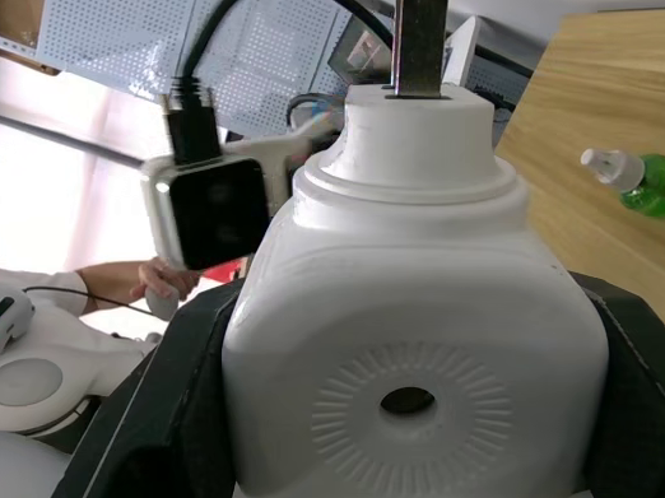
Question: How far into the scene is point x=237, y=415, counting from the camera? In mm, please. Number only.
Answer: 73

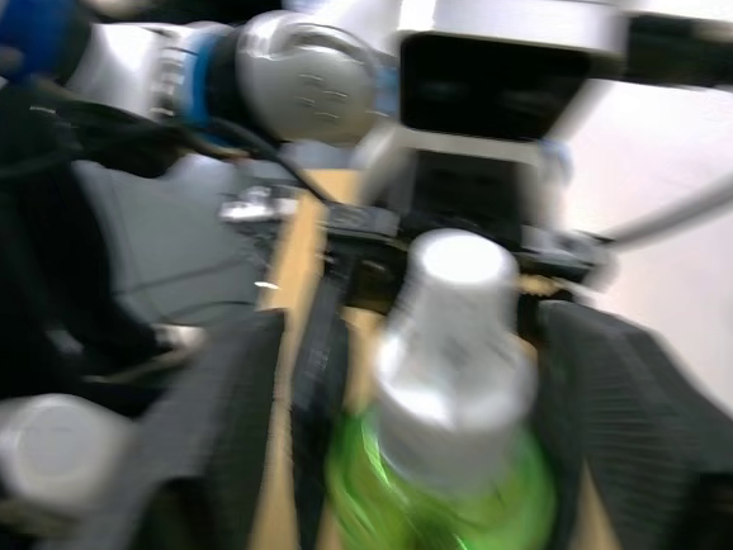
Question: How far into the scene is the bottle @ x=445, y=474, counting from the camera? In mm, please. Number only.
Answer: 93

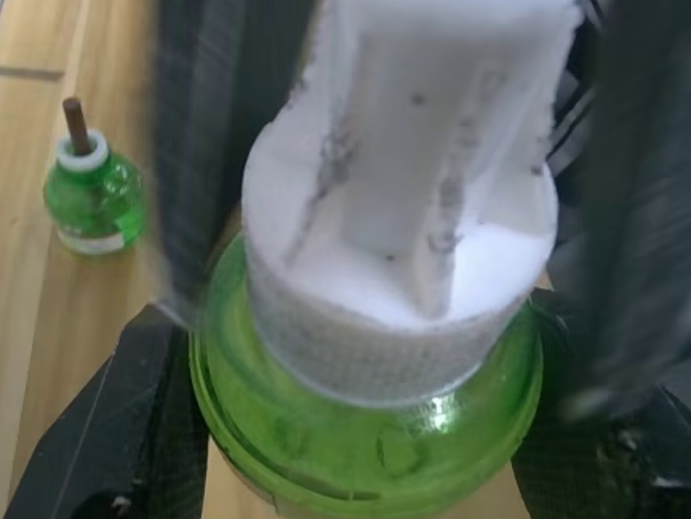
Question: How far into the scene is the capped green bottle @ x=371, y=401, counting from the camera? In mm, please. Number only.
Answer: 65

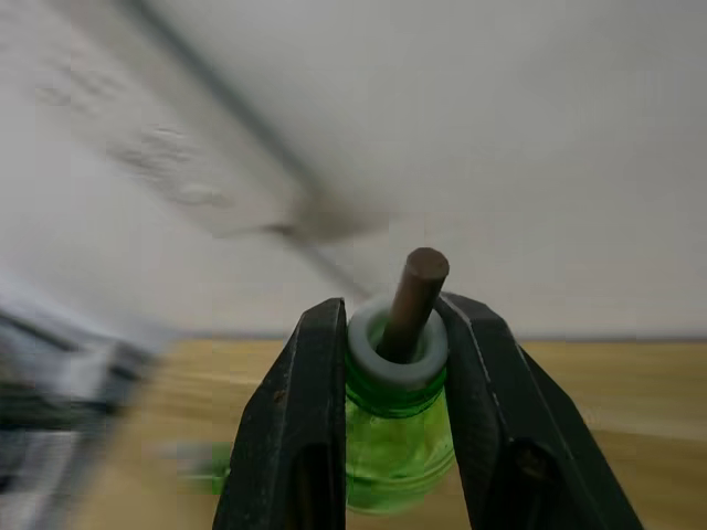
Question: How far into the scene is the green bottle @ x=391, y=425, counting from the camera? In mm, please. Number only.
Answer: 93

